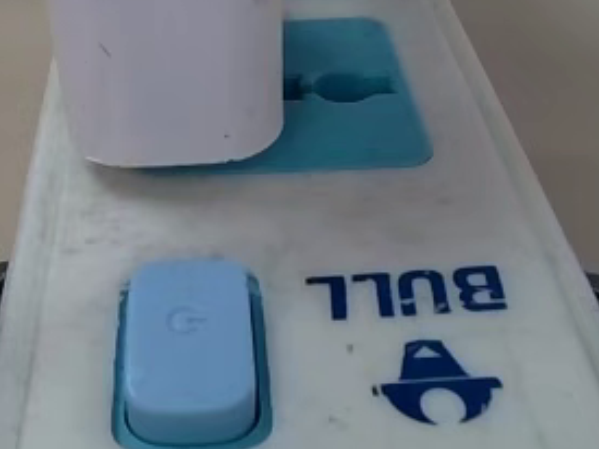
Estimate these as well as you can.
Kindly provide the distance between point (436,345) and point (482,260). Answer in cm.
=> 1 centimeter
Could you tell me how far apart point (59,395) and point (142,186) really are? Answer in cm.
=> 3 centimeters
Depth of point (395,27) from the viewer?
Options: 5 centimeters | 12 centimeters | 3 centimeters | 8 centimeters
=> 12 centimeters
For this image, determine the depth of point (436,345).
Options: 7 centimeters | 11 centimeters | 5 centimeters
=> 7 centimeters
